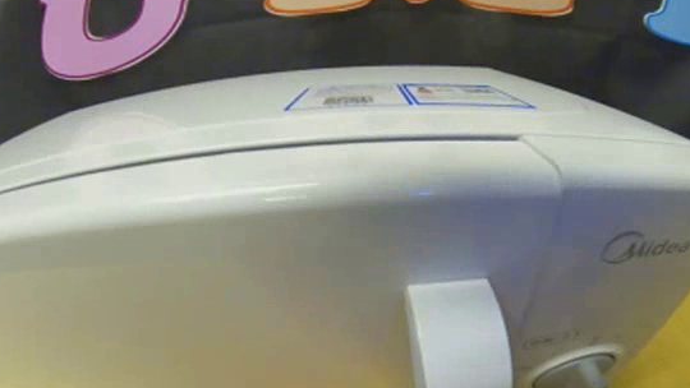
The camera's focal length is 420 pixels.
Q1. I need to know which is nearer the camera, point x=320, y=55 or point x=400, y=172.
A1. point x=400, y=172

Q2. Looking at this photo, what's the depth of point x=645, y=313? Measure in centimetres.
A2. 10.9 cm

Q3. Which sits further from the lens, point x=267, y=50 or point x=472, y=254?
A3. point x=267, y=50

